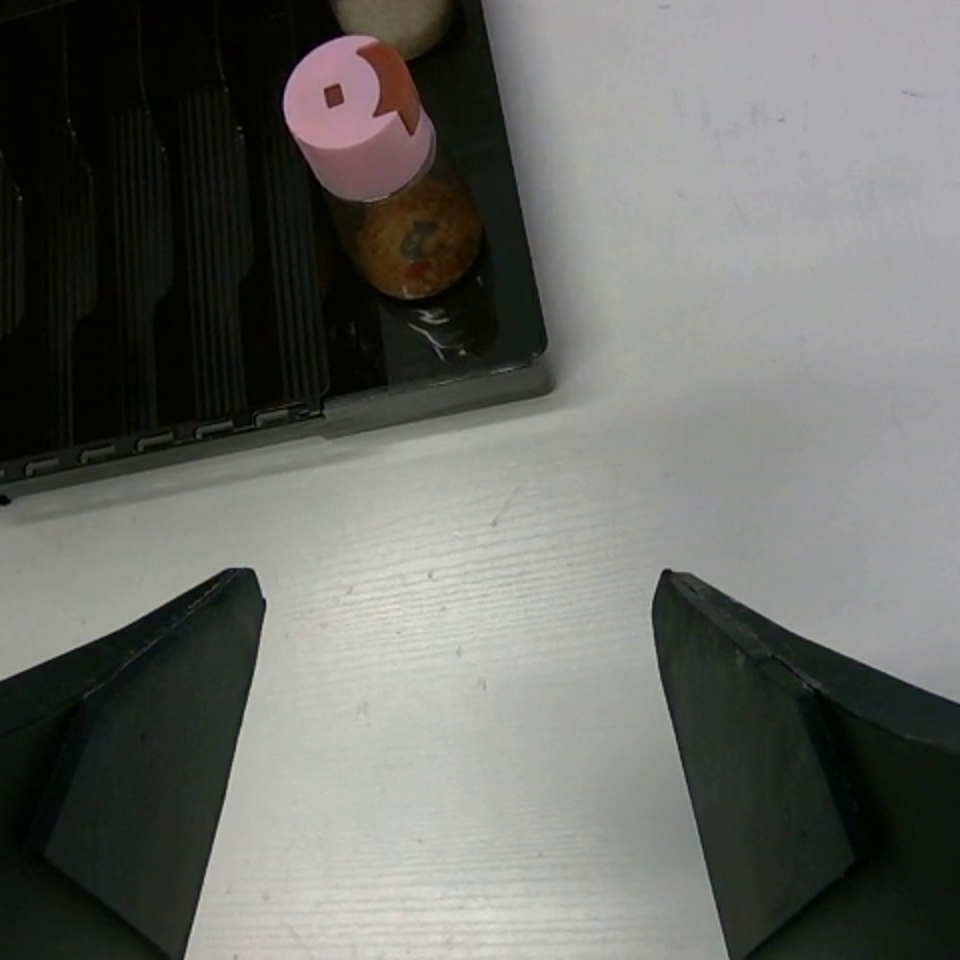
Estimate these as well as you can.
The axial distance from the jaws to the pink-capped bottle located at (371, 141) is 7.2 inches.
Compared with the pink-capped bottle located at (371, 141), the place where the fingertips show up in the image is lower.
